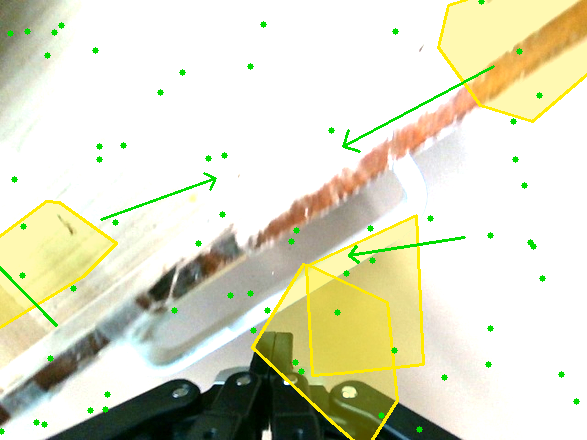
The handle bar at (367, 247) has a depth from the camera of 151 millimetres.
